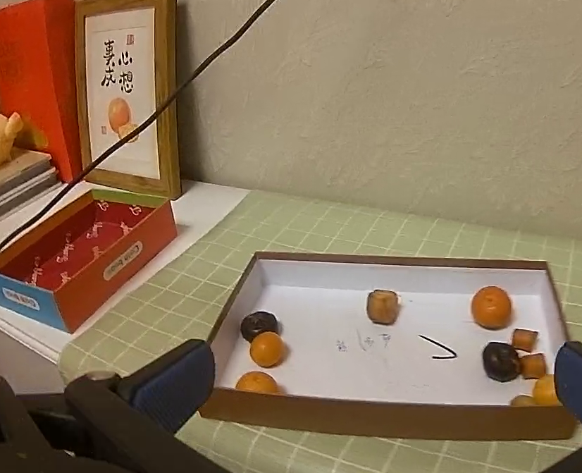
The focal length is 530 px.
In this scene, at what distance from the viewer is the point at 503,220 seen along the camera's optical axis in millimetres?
680

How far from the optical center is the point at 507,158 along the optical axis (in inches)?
25.11

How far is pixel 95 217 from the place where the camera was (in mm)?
793

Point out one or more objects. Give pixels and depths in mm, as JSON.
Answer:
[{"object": "shallow white cardboard tray", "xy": [399, 265], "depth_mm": 559}]

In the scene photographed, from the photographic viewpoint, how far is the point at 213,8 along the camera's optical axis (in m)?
0.753

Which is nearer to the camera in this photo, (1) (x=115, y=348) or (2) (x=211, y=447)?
(2) (x=211, y=447)

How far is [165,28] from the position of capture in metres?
0.750

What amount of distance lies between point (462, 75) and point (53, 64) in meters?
0.713

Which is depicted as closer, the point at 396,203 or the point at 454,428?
the point at 454,428

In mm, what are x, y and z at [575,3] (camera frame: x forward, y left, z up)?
(504, -322, 275)

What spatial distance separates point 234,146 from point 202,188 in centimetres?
8.9

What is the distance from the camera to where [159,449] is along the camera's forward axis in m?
0.075

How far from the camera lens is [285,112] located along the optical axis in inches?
30.51

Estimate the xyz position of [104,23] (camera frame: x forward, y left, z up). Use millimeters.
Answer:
(824, 338, 360)

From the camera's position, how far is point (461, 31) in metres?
0.593

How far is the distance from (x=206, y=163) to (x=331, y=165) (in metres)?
0.241

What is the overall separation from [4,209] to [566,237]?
3.070 feet

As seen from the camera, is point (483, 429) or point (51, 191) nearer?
point (483, 429)
